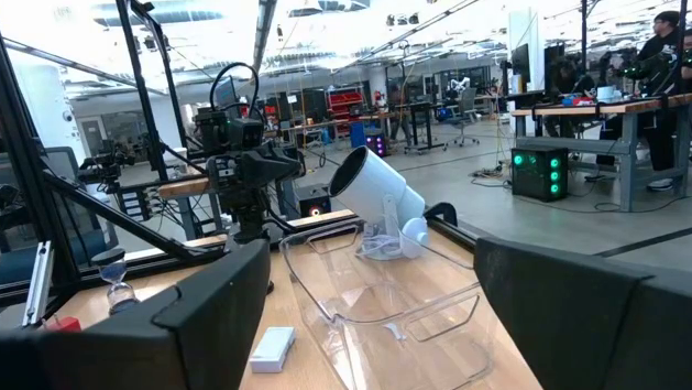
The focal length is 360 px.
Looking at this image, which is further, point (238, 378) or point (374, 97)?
point (374, 97)

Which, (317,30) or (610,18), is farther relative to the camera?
(317,30)

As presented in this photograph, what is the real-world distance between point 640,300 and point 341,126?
569.7 centimetres

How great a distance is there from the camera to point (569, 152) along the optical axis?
322.0 centimetres

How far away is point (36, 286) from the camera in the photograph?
1.981 ft

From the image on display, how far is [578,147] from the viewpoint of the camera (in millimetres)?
3070

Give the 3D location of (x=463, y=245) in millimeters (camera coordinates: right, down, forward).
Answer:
(207, 88, 632)

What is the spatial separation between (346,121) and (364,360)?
5.275 meters

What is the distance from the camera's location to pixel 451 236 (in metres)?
0.669

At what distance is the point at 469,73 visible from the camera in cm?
547.9

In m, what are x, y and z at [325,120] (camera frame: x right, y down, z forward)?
(-0.322, -1.139, 5.490)

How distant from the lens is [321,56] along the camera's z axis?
17.542 feet

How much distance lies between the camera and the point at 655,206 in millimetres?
2846

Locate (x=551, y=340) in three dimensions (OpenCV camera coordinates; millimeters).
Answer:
(44, 31, 76)

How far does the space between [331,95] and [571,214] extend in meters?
3.649

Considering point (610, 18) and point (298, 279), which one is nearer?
point (298, 279)

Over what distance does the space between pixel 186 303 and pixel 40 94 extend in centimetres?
415.9

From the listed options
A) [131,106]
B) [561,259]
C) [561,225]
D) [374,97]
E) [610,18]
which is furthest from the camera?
[374,97]

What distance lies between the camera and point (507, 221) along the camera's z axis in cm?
298.7

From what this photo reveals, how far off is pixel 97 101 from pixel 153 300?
519.8cm

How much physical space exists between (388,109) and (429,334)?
551.8 cm

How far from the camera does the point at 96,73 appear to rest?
4113mm

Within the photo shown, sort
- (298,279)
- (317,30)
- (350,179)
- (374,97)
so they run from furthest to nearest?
1. (374,97)
2. (317,30)
3. (350,179)
4. (298,279)
